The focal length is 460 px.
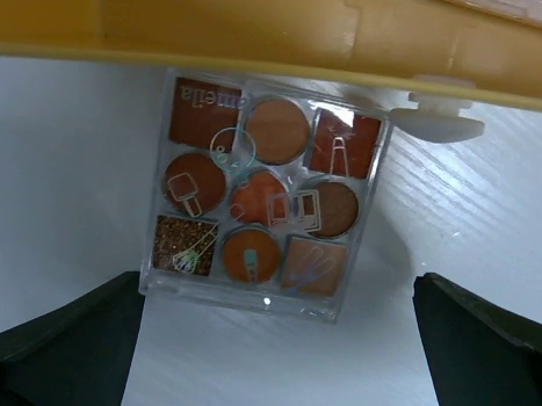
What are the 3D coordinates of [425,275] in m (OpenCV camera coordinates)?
(0.047, 0.022, 0.138)

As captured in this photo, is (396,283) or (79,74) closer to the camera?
(79,74)

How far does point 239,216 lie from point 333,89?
0.046 meters

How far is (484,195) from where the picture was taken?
0.473 ft

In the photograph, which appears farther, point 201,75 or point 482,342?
point 201,75

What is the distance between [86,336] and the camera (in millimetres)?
105

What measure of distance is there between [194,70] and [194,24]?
0.012m

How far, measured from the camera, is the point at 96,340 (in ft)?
0.364

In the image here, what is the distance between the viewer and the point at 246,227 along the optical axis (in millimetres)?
139

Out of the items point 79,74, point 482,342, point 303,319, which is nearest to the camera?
point 482,342

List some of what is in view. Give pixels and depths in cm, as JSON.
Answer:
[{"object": "knob", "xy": [435, 116], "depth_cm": 13.5}, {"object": "square palette", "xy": [260, 197], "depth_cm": 13.7}]

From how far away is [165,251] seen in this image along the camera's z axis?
0.141m

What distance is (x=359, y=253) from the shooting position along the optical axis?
0.147 meters

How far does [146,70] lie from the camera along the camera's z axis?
12.7 centimetres

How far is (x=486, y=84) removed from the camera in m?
0.134

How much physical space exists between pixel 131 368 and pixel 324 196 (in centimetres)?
8.8

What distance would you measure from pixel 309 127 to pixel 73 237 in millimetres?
78

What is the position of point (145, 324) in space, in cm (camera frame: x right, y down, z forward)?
(-4.1, 4.0, 15.1)
